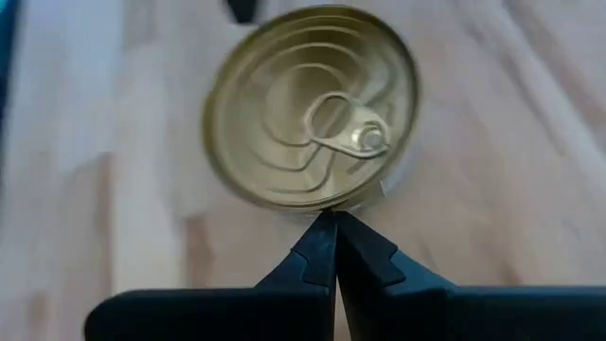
<question>How far does the camera sit from the spot at pixel <87, 308>?</question>
<answer>approximately 15.5 centimeters</answer>
<question>How far does the camera sit from the spot at pixel <40, 268>?</question>
<answer>approximately 17.2 centimeters</answer>
<question>How far does the camera sit from the spot at pixel <140, 94>?</question>
<answer>approximately 19.0 centimeters</answer>
<question>How far does the camera sit from the spot at pixel <255, 115>?</question>
<answer>approximately 12.5 centimeters</answer>
<question>How far does the camera sit from the spot at pixel <211, 202>?</question>
<answer>approximately 15.2 centimeters</answer>
<question>How far does the camera sit from the spot at pixel <290, 231>?</question>
<answer>approximately 13.5 centimeters</answer>
<question>Camera-to-spot at pixel <98, 169> range?</question>
<answer>approximately 18.1 centimeters</answer>
